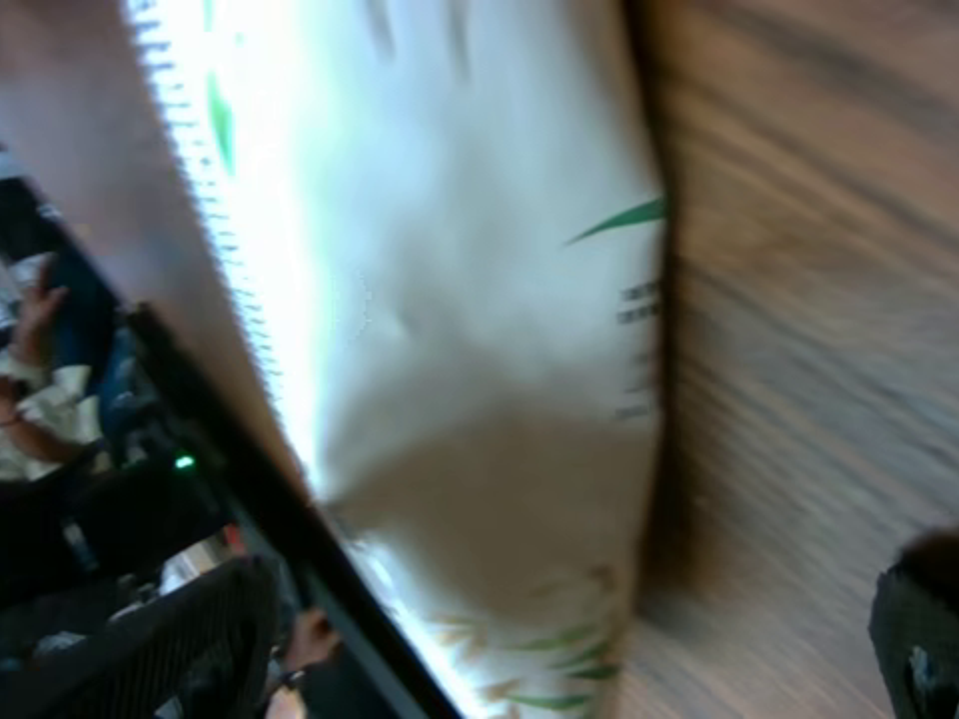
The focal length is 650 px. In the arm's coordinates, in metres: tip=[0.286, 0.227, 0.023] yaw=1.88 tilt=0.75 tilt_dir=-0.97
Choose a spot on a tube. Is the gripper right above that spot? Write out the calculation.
Tube: pixel (444, 300)
Going straight down, the gripper lands at: (702, 472)
Offset right in the image: about -0.028 m
Offset up in the image: about 0.037 m
Image right, in the arm's axes = (cos(yaw), sin(yaw)) = (cos(1.88), sin(1.88)) = (-0.304, 0.953)
Image up, in the arm's axes = (-sin(yaw), cos(yaw)) = (-0.953, -0.304)
Move = offset right * image right + offset up * image up = -0.028 * (-0.304, 0.953) + 0.037 * (-0.953, -0.304) = (-0.027, -0.038) m
Target = tip + move = (0.286, 0.227) + (-0.027, -0.038) = (0.259, 0.189) m
Length of the move = sqrt((-0.027)^2 + (-0.038)^2) = 0.047 m
Lined up (within 0.02 m)? 0.047 >= 0.02, so no
